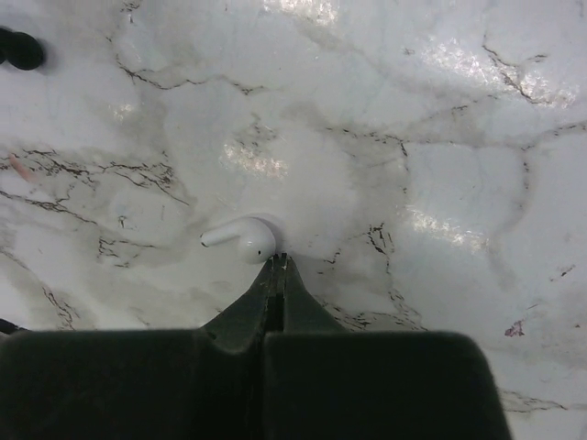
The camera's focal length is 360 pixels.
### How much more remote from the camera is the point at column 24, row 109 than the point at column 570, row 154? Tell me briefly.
Approximately 24 millimeters.

